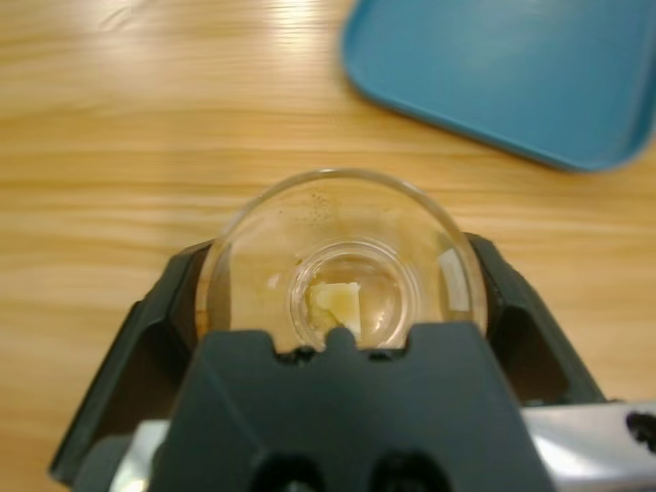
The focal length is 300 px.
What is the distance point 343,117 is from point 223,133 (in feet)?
0.23

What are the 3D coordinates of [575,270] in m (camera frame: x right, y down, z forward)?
(0.121, 0.002, 0.153)

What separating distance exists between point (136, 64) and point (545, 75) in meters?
0.24

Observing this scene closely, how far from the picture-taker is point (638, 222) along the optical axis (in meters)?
0.15

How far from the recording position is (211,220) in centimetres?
17.0

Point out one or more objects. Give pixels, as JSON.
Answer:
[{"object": "small clear round glass", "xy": [343, 272]}]

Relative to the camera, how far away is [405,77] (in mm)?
170

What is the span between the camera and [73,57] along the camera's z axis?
0.624 feet

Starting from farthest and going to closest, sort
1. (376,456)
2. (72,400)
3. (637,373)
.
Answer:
(72,400) > (637,373) > (376,456)

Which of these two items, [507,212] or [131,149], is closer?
[507,212]

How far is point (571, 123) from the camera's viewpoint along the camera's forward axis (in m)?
0.16

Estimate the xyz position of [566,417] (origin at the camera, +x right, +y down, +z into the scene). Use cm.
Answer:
(3.6, 2.4, 4.7)

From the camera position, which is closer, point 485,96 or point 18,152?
point 485,96

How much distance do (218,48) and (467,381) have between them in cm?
22.0

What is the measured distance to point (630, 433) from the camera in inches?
1.75

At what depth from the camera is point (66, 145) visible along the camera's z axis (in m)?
0.18

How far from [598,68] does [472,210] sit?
107 millimetres

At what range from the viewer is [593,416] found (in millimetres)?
47
